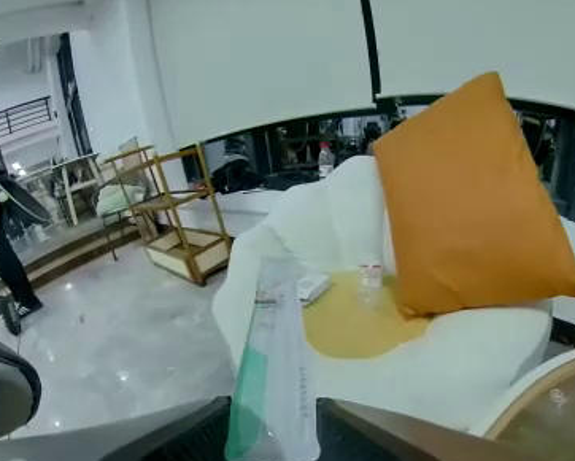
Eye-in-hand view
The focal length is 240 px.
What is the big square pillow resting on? The orange pillow is resting on a white, rounded sofa-like seat.
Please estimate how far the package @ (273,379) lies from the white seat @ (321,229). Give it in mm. Estimated: 726 mm.
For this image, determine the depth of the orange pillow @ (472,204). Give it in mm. I'd estimate 415 mm.
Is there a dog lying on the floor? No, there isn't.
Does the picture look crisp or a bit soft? A bit soft and blurry.
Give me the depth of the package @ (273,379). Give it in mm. 101 mm.
